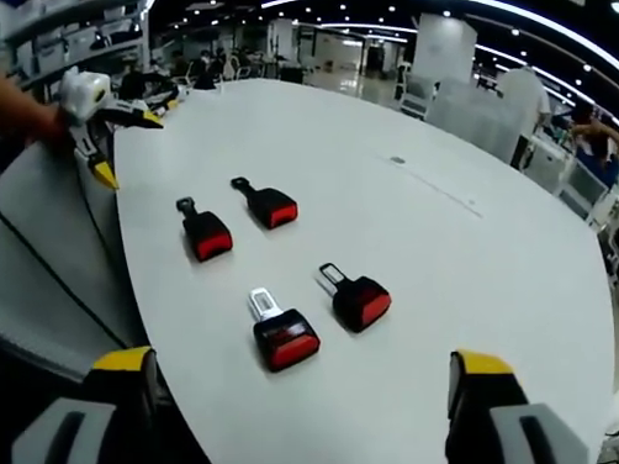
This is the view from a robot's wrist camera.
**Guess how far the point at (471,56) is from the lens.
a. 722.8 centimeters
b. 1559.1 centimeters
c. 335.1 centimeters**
c.

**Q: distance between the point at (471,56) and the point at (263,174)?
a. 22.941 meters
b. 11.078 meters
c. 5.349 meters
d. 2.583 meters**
c.

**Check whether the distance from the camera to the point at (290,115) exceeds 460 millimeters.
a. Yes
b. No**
a.

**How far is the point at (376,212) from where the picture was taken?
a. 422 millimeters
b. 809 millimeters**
a.

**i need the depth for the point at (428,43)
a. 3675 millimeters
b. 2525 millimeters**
a.

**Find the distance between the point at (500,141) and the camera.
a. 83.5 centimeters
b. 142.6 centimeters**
a.

